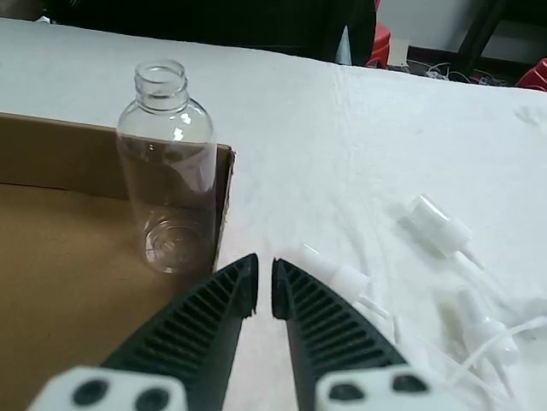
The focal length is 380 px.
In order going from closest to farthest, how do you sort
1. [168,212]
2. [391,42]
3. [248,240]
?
1. [168,212]
2. [248,240]
3. [391,42]

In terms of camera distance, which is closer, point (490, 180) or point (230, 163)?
point (230, 163)

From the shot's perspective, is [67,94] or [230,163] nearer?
[230,163]

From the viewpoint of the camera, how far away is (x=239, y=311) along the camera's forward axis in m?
0.119

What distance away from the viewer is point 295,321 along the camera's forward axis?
0.102m

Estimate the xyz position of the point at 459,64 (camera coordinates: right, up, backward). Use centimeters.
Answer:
(82.8, 65.5, -179.8)

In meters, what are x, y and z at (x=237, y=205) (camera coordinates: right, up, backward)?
(-0.029, 0.000, -0.253)

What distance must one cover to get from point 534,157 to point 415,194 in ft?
0.448

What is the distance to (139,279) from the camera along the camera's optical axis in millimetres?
205

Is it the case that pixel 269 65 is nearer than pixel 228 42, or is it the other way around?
pixel 269 65

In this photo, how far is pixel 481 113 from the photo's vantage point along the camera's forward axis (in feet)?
1.223

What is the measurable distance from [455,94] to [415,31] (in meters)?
1.672

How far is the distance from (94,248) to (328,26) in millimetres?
464

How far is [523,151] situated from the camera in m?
0.340

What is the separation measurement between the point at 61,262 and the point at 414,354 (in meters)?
0.191

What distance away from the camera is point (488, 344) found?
0.626ft

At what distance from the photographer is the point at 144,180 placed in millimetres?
163

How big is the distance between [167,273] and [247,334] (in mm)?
55

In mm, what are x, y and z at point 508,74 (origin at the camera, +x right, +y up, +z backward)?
(1127, 651, -1912)

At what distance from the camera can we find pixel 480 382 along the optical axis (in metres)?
0.193

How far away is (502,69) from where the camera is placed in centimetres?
191.4

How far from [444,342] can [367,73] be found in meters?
0.277

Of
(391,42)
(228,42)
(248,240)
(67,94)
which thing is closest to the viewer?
(248,240)
